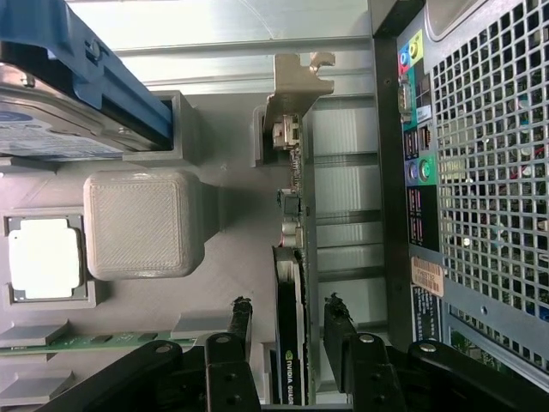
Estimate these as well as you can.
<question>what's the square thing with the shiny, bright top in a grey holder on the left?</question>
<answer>a cpu</answer>
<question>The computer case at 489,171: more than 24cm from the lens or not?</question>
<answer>no</answer>
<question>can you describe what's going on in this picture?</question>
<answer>a black gripper is reaching in from the bottom, with its two fingers on either side of an upright graphics card. computer parts sit in grey holders on the left, and an open-mesh computer case stands on the right.</answer>
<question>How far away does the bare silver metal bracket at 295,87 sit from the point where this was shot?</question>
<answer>around 10.6cm</answer>
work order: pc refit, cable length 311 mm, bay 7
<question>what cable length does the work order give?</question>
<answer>311 mm</answer>
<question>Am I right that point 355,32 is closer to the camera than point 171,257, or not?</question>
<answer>no</answer>
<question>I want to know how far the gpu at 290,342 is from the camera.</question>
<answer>around 15.4cm</answer>
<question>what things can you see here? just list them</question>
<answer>graphics card, hard drive, cpu, grey textured block, green circuit board, computer case, gripper</answer>
